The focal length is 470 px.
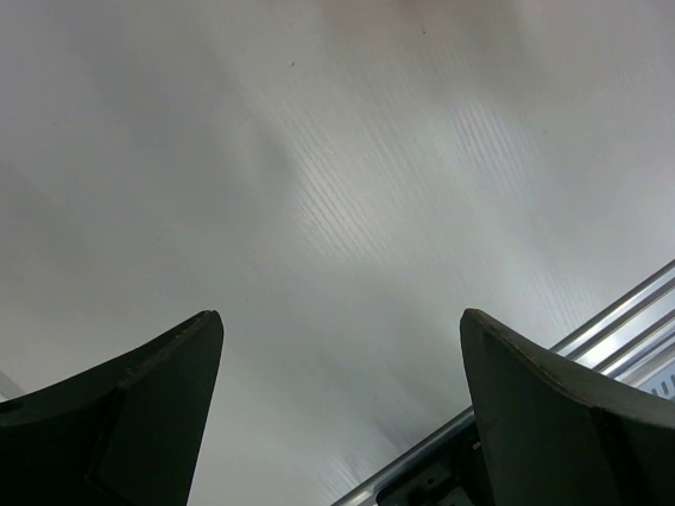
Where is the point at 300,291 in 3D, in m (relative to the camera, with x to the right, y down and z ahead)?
(-0.026, 0.027, 0.326)

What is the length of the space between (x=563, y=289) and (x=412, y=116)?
0.192 meters

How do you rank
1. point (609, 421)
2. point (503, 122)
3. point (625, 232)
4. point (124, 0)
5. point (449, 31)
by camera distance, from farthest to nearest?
point (625, 232) → point (503, 122) → point (449, 31) → point (124, 0) → point (609, 421)

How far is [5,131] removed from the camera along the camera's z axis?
0.258 meters

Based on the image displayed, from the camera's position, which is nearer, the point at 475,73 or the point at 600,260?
the point at 475,73

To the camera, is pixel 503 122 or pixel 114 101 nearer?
pixel 114 101

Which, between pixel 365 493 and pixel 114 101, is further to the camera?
pixel 365 493

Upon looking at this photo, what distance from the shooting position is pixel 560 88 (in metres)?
0.325

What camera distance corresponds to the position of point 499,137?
0.326 metres

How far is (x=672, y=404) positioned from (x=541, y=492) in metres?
0.029

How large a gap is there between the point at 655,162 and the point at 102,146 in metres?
0.396

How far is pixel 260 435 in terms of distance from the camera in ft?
1.153

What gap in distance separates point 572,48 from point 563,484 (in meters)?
0.324

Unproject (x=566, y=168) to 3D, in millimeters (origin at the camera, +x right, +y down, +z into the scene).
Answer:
(170, -63, 345)

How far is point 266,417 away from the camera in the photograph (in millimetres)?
348

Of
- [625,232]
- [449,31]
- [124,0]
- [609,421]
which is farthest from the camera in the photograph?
[625,232]

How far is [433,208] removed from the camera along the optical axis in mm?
330

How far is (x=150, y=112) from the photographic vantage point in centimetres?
27.2

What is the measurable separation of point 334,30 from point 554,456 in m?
0.266

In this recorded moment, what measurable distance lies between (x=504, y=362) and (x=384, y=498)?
0.338 m

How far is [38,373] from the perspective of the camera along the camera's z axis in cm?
30.0

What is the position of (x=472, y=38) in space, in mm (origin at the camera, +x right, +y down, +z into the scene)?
(87, -139, 302)

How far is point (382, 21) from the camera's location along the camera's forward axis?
0.286 metres
